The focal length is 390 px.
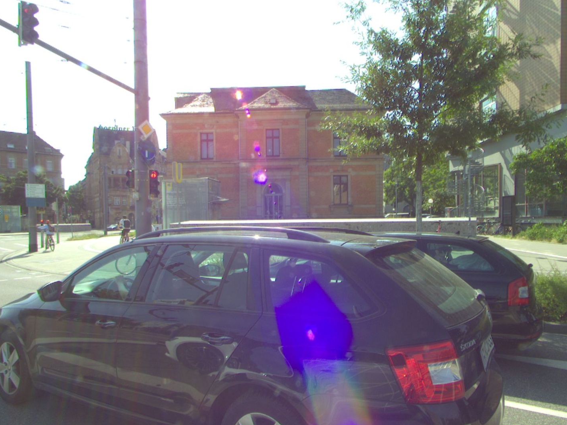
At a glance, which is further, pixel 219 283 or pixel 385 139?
pixel 385 139

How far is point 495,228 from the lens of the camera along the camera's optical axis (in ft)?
91.2

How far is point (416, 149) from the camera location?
289 inches

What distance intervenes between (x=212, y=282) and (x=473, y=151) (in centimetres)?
623

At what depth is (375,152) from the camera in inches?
326

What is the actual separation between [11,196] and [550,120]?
8388 centimetres

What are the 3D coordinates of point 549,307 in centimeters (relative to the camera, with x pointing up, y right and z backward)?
(-141, 411, -605)

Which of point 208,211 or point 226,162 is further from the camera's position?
point 226,162

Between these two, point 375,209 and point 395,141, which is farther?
point 375,209

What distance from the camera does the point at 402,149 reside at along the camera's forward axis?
726 centimetres

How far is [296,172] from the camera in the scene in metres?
35.5

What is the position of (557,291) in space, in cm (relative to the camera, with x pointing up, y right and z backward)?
(-116, 421, -602)

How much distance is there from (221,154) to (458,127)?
102 ft

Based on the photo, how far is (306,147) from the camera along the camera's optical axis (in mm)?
35607

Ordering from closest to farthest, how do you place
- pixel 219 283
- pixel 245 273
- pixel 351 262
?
pixel 351 262 < pixel 245 273 < pixel 219 283

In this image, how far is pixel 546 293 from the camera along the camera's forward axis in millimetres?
6216

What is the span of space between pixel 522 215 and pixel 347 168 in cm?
1425

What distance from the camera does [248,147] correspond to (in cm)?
3572

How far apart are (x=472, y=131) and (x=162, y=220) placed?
78.7ft

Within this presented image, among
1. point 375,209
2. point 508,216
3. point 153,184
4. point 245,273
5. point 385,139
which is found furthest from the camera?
point 375,209

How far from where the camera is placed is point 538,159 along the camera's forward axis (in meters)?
23.2

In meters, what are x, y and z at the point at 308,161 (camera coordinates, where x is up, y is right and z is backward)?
(4.46, 2.32, -36.02)

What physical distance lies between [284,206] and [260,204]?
2.19m
